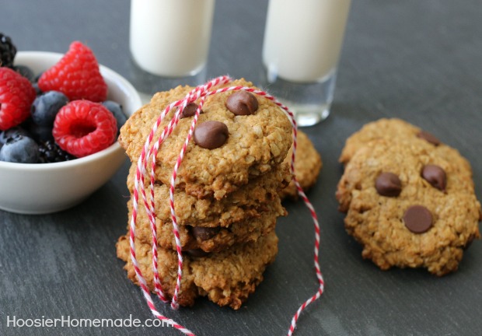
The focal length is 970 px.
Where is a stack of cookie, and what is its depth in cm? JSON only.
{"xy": [211, 194], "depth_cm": 35.8}
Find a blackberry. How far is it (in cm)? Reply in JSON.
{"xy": [52, 153], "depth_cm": 40.5}
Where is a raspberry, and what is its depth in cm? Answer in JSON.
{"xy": [75, 75], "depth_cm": 42.6}
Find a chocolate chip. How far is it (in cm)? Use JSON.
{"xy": [211, 134], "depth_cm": 35.9}
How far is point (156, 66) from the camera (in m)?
0.489
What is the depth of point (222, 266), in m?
0.388
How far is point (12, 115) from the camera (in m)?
0.407
